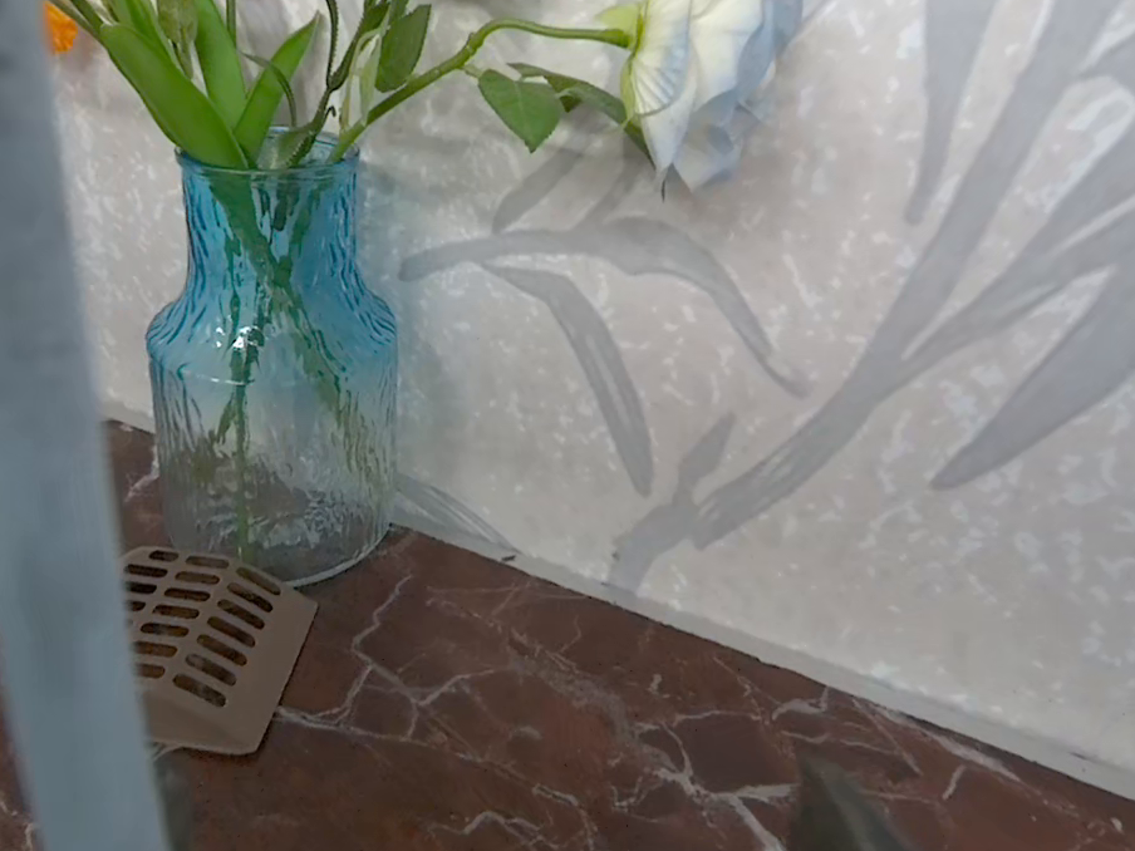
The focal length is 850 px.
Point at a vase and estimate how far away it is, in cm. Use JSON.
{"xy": [276, 333], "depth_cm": 40.0}
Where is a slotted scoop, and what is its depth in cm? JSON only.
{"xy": [217, 620], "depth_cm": 37.7}
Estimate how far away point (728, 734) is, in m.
0.365
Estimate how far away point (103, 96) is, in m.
0.517
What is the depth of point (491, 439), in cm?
47.7
